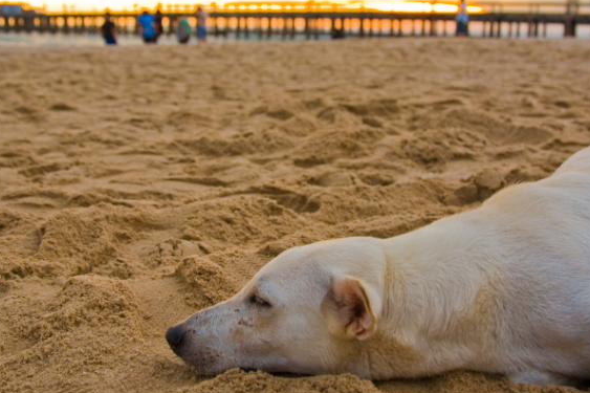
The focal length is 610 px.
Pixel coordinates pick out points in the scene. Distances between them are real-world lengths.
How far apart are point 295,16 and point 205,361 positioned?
180 feet

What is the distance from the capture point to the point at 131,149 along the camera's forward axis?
5.73 meters

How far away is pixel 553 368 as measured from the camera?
2.34m

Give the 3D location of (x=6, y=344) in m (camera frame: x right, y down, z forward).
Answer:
(-1.21, 0.62, 2.66)

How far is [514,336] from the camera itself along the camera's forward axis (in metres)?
2.37

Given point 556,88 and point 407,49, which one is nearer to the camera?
point 556,88

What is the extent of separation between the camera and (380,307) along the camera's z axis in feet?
7.74

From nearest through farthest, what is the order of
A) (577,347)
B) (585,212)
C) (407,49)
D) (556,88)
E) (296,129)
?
1. (577,347)
2. (585,212)
3. (296,129)
4. (556,88)
5. (407,49)

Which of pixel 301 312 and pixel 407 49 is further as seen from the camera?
pixel 407 49

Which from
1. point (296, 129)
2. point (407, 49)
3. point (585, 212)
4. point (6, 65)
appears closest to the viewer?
point (585, 212)

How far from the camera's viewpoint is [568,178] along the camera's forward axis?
3.14 m

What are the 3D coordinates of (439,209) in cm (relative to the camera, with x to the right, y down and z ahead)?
(97, 8, 410)

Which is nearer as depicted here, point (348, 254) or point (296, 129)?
point (348, 254)

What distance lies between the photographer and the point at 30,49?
51.2ft

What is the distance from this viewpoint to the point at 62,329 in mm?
2722

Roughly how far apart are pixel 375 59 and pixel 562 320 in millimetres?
10758

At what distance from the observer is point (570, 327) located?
2.29 m

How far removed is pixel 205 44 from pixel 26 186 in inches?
547

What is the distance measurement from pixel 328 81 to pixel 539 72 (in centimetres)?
395

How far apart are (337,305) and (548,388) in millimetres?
818

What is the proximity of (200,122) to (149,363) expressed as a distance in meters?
4.63

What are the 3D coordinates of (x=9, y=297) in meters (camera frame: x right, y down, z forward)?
(-1.36, 0.48, 3.02)

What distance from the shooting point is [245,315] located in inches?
99.5
